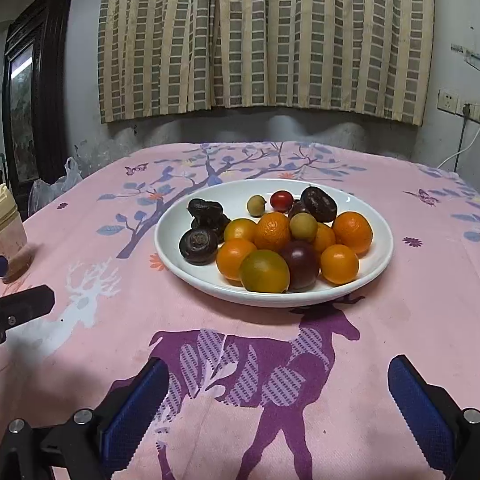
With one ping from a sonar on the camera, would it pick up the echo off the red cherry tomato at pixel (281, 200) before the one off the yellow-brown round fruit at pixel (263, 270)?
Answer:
No.
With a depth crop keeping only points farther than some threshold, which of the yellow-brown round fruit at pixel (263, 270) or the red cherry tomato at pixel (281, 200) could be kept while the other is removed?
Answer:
The red cherry tomato.
